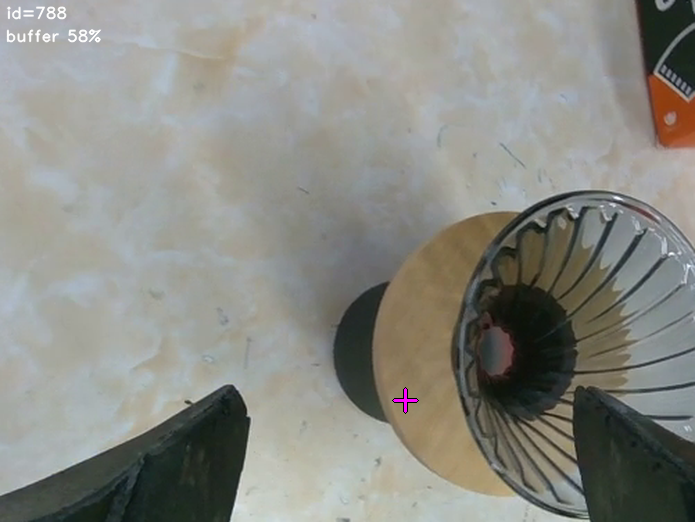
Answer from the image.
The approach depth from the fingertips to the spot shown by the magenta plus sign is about 0.048 m.
